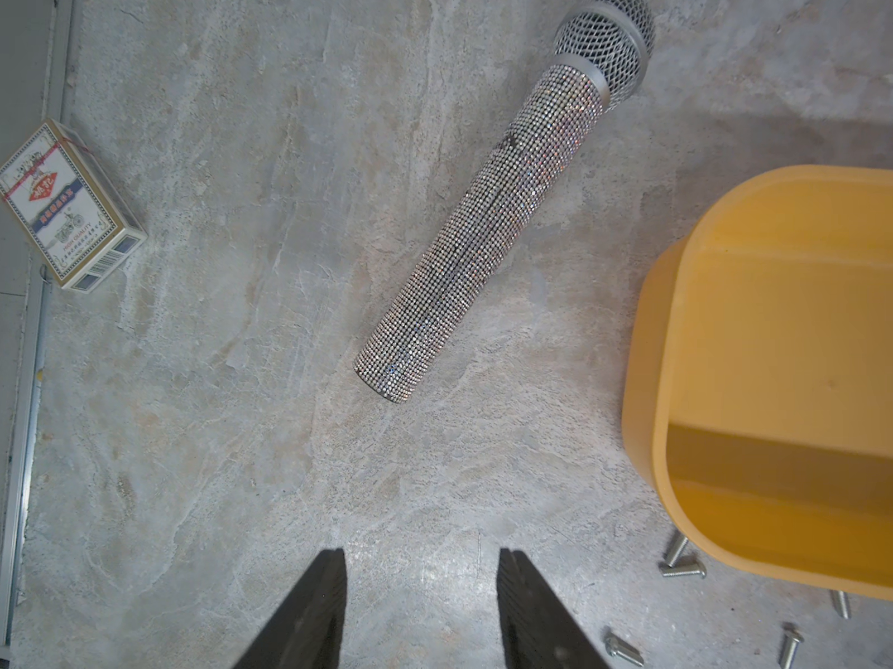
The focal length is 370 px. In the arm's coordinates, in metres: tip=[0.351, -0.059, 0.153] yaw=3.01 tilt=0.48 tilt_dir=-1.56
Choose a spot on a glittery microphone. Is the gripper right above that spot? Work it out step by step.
Glittery microphone: at (603, 43)
Going straight down, the gripper lands at: (441, 436)
Gap right in the picture ≈ 0.079 m
Gap up in the picture ≈ 0.187 m
Picture right, in the arm's axes = (cos(yaw), sin(yaw)) = (cos(3.01), sin(3.01)) = (-0.991, 0.131)
Picture up, in the arm's axes = (-sin(yaw), cos(yaw)) = (-0.131, -0.991)
Move = gap right * picture right + gap up * picture up = 0.079 * (-0.991, 0.131) + 0.187 * (-0.131, -0.991) = (-0.103, -0.175) m
Target = tip + move = (0.351, -0.059) + (-0.103, -0.175) = (0.248, -0.234) m
Distance to move = sqrt((-0.103)^2 + (-0.175)^2) = 0.203 m
Lined up (within 0.02 m)? 0.203 >= 0.02, so no
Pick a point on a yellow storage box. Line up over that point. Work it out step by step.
Yellow storage box: at (797, 419)
Going straight down, the gripper lands at: (441, 436)
Gap right in the picture ≈ 0.203 m
Gap up in the picture ≈ 0.014 m
Picture right, in the arm's axes = (cos(yaw), sin(yaw)) = (cos(3.01), sin(3.01)) = (-0.991, 0.131)
Picture up, in the arm's axes = (-sin(yaw), cos(yaw)) = (-0.131, -0.991)
Move = gap right * picture right + gap up * picture up = 0.203 * (-0.991, 0.131) + 0.014 * (-0.131, -0.991) = (-0.203, 0.013) m
Target = tip + move = (0.351, -0.059) + (-0.203, 0.013) = (0.148, -0.046) m
Distance to move = sqrt((-0.203)^2 + 0.013^2) = 0.203 m
Already lined up (within 0.02 m)? 0.203 >= 0.02, so no
